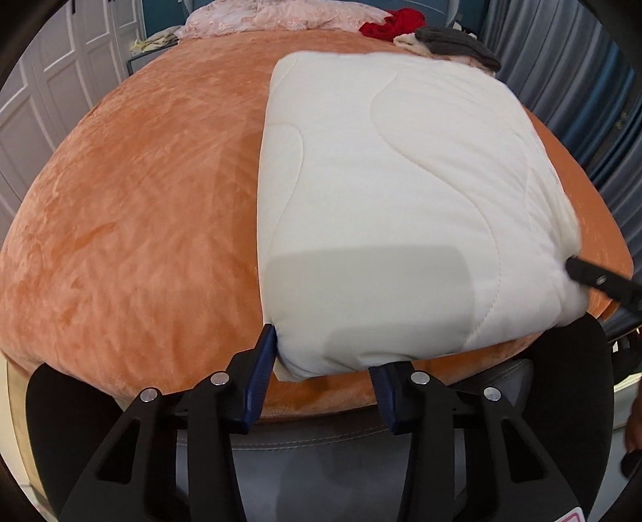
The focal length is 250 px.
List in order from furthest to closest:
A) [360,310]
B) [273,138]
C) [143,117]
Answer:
[143,117], [273,138], [360,310]

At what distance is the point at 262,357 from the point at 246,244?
124 millimetres

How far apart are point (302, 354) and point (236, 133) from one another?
28.5 centimetres

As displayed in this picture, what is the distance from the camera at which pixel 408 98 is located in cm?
12.1

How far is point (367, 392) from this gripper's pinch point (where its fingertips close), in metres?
0.071

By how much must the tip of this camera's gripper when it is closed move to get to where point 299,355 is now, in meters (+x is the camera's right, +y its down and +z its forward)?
(-0.009, 0.001, -0.029)

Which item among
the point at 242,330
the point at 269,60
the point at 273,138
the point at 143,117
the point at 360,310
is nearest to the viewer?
the point at 360,310

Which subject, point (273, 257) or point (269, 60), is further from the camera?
point (269, 60)

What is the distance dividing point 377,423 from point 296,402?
0.071 m

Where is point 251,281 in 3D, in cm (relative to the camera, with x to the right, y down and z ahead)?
(-5.2, 0.8, 18.2)

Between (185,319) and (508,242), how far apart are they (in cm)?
20.7

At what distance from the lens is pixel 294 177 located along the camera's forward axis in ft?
0.392

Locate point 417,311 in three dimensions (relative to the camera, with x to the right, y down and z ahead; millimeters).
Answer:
(36, 15, 88)

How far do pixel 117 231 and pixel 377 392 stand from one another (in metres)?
0.266

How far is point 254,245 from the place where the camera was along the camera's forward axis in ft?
0.643

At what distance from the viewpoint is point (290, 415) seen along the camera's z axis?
16.2 cm

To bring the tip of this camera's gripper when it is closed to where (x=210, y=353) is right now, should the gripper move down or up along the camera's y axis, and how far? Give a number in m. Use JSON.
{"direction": "down", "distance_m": 0.023}

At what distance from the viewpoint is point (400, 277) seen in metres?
0.092

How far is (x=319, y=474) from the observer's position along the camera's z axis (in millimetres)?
147

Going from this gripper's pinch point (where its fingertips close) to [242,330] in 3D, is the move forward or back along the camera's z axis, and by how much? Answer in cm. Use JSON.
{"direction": "forward", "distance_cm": 3.4}

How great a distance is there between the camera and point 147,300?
164 millimetres

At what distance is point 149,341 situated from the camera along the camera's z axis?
0.491 feet

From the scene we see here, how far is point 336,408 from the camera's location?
0.164m

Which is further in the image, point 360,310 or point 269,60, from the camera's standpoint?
point 269,60

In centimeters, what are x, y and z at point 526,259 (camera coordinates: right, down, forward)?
(10.1, -0.6, 9.2)

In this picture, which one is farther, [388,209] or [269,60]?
[269,60]

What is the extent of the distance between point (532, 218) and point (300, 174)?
0.429 feet
